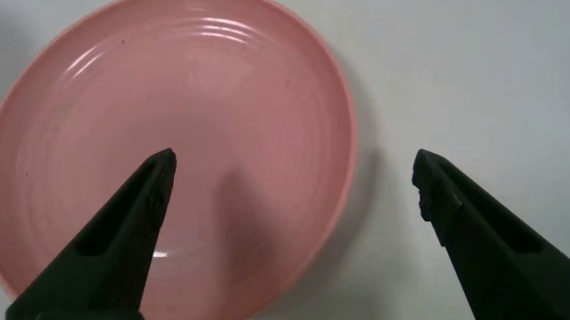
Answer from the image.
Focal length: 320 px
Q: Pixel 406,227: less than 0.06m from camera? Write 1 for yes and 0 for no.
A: 0
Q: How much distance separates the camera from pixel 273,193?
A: about 0.137m
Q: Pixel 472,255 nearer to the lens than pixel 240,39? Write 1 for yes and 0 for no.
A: 1
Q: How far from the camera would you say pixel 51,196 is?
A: about 0.149m
